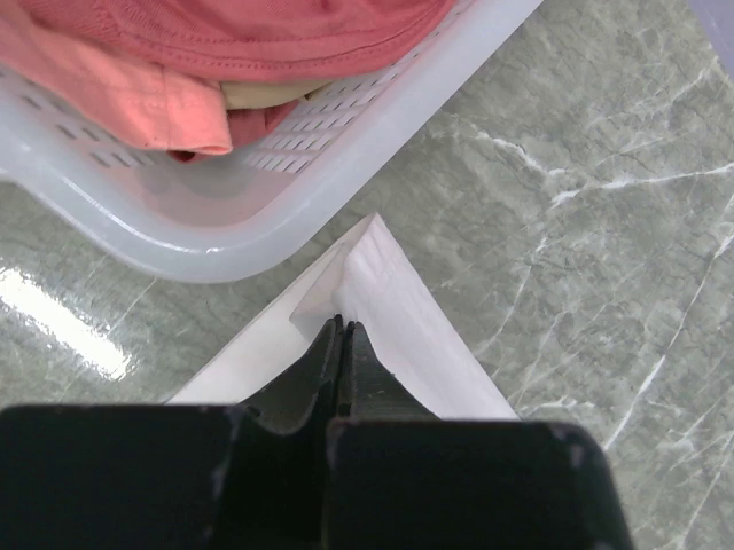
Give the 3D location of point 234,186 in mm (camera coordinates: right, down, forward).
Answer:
(-48, -34, 165)

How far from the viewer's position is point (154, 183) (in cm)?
13.7

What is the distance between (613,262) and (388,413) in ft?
0.863

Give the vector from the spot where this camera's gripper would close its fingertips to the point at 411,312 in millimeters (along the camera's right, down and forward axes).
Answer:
(29, 0, 79)

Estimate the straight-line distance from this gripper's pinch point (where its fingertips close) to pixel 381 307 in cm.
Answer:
6.8

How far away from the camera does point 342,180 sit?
0.124m

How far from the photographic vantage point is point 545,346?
277mm

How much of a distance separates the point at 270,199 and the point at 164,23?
0.251 ft

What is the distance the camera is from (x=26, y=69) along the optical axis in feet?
0.417

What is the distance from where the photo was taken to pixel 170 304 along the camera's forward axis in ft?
0.700

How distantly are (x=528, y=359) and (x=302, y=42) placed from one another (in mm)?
218

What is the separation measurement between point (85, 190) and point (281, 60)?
7.4 cm

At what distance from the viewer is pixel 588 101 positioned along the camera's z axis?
0.271 metres

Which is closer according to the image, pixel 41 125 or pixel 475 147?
pixel 41 125

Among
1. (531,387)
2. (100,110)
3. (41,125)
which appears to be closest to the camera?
(41,125)

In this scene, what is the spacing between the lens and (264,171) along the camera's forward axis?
16.1 cm

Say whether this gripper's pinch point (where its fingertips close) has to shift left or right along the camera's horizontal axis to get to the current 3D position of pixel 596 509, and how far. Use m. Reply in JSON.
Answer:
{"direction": "right", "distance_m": 0.021}

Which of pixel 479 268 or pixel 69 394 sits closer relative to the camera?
pixel 69 394

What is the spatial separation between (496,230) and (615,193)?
0.295 feet

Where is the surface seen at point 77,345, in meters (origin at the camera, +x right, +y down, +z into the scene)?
(-0.132, 0.031, 0.203)

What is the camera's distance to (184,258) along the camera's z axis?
11.5 cm

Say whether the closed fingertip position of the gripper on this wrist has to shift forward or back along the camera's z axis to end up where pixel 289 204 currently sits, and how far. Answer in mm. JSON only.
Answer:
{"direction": "back", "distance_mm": 28}

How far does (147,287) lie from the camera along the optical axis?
8.27 inches

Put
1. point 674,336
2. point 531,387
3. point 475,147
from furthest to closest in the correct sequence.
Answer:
point 674,336, point 531,387, point 475,147

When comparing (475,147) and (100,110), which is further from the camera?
(475,147)

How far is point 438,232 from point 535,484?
225 millimetres

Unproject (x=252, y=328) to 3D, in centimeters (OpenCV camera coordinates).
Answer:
(-5.7, 2.5, 22.6)
